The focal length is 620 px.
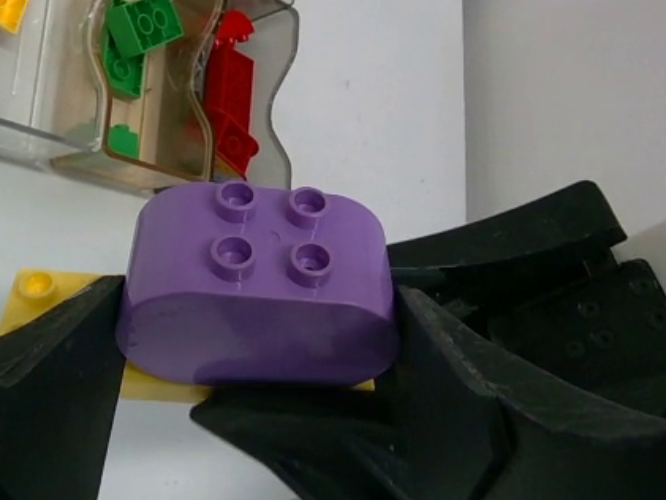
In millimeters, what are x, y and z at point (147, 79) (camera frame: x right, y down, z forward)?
(-131, -121, 428)

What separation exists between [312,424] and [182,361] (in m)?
0.035

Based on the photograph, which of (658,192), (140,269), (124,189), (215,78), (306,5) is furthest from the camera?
(658,192)

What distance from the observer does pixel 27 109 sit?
356 mm

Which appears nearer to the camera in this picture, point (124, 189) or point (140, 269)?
point (140, 269)

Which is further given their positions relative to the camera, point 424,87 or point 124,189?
point 424,87

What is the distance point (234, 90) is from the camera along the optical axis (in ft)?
1.544

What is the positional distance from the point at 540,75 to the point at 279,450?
83.6 cm

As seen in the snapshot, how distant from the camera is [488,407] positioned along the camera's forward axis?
8.0 centimetres

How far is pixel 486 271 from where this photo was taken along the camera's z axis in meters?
0.186

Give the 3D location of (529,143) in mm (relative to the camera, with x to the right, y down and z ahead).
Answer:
(270, -149, 878)

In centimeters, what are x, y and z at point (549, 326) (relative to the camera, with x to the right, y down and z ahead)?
(6.4, 2.3, 19.1)

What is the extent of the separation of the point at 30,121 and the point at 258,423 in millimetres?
292

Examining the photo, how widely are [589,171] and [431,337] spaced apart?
78.9 cm

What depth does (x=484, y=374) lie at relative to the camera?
92mm

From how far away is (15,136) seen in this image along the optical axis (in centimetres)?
30.4

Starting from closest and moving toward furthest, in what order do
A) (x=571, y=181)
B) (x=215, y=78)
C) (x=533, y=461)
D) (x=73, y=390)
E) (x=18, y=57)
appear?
(x=533, y=461) < (x=73, y=390) < (x=18, y=57) < (x=215, y=78) < (x=571, y=181)

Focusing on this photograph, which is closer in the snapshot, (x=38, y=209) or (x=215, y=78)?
(x=38, y=209)

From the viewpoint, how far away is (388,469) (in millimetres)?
164

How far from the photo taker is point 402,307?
13.4 centimetres

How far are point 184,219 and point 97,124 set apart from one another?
0.227 m

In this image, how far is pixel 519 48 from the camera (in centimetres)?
90.3

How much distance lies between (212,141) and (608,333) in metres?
0.279
